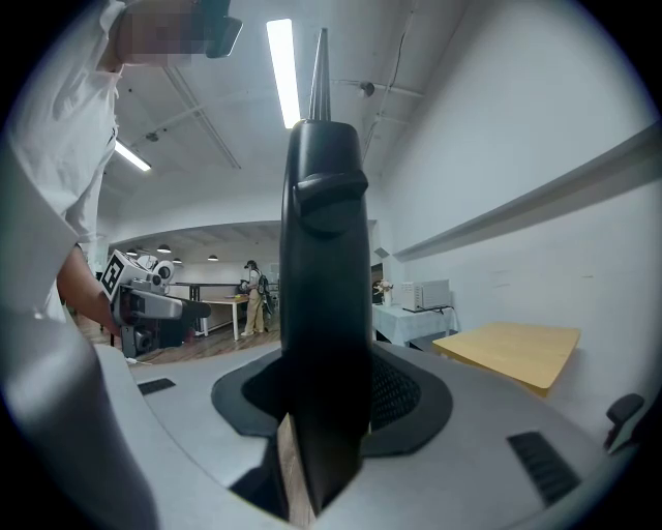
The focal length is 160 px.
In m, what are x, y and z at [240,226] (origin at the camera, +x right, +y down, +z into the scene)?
(-1.888, -0.794, 2.897)

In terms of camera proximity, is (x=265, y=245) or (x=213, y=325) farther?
(x=265, y=245)

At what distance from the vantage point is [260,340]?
251.2cm

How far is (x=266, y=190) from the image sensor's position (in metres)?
2.805

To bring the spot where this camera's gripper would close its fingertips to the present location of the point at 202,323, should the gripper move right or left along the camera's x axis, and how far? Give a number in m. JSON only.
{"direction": "left", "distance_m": 2.682}

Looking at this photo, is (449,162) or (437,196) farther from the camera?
(437,196)

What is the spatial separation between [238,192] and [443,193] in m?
3.463

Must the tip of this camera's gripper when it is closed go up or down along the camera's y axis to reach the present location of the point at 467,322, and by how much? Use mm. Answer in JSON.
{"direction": "down", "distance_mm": 503}

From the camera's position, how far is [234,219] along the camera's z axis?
106.61 inches

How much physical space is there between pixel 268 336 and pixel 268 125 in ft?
12.044

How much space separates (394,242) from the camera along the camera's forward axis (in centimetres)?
264.4

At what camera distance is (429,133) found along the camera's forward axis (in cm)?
128.1

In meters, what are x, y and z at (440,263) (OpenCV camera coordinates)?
(1.254, -0.015, 1.607)

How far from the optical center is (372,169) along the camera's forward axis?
284.2 centimetres

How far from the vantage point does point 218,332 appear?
2.754m

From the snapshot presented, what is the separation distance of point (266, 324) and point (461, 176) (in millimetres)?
4482

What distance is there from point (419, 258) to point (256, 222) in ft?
9.473

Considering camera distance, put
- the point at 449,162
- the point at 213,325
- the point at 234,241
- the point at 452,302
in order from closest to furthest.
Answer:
1. the point at 449,162
2. the point at 452,302
3. the point at 213,325
4. the point at 234,241

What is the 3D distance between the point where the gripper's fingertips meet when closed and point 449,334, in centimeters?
169.9

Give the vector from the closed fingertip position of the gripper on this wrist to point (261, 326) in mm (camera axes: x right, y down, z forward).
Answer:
(-1520, 1276, 2952)

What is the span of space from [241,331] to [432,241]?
12.560ft

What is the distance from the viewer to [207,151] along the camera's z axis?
2114 millimetres

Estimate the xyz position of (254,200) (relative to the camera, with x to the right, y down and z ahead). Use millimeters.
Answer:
(-1524, -1272, 2770)

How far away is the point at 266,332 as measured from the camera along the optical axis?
298.4 centimetres

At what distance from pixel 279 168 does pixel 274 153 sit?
1.232 feet

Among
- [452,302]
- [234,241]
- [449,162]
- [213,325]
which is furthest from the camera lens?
[234,241]

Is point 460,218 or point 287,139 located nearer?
point 460,218
